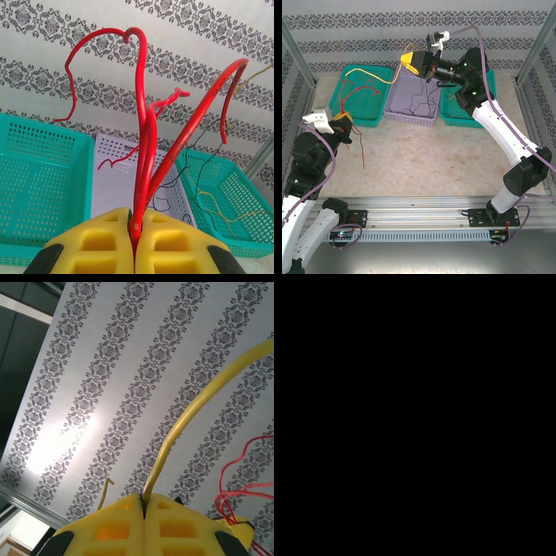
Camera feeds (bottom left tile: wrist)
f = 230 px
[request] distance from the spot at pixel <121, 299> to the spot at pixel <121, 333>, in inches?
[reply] Around 3.6 in, point to point.
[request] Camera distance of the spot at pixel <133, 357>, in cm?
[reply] It's roughly 65.1 cm from the lens.
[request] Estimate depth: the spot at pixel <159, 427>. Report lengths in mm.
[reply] Around 680 mm.
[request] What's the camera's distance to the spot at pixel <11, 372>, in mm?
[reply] Depth: 3435 mm.
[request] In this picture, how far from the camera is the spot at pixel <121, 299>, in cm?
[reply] Maybe 62.5 cm.
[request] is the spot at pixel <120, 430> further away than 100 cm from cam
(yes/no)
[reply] No.
